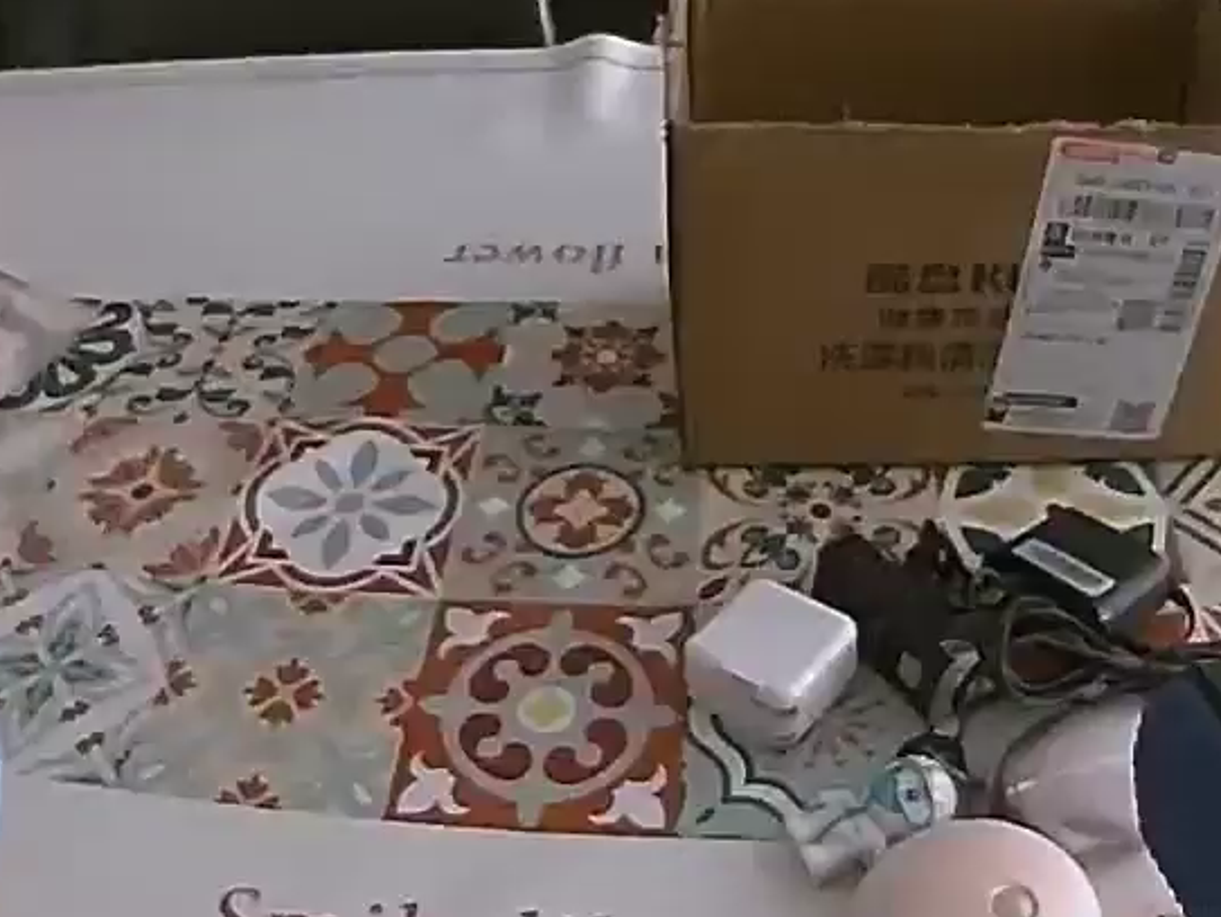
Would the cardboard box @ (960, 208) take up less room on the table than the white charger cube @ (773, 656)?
no

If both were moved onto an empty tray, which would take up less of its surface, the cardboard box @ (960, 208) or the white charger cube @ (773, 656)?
the white charger cube

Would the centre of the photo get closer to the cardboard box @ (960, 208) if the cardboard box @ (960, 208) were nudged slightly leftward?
yes

